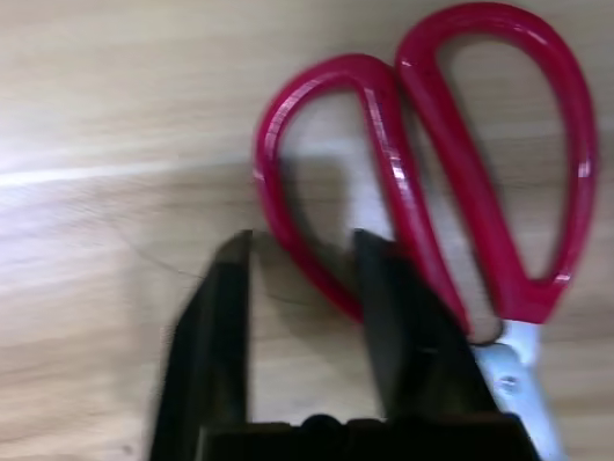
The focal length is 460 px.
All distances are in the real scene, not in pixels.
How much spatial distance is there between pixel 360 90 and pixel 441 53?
2.6cm

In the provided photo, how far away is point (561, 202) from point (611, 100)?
0.096 feet

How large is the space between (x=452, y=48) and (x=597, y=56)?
0.04 metres

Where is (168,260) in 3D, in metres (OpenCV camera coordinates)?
(-0.040, 0.008, 0.129)

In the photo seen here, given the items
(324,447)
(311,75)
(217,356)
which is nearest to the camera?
(324,447)

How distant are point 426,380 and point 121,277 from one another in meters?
0.09

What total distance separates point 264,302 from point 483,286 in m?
0.06

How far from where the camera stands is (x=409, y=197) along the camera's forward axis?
0.403ft

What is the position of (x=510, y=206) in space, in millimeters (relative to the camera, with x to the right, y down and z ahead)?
(57, -7, 130)

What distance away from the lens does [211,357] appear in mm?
83

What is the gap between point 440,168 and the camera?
0.13 metres

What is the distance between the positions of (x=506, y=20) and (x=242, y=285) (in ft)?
0.31

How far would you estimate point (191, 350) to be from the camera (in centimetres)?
8.5

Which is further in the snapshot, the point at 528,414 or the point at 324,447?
the point at 528,414

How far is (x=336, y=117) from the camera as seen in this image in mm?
128

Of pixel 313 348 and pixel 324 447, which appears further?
pixel 313 348

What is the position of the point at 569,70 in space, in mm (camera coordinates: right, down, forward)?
(67, -41, 119)

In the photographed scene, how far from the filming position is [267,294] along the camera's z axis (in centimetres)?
13.4

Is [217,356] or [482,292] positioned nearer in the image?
[217,356]

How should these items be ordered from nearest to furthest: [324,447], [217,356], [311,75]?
[324,447] → [217,356] → [311,75]

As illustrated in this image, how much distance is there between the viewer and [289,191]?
0.426 feet

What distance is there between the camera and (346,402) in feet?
0.45

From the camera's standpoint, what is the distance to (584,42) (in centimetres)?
12.2
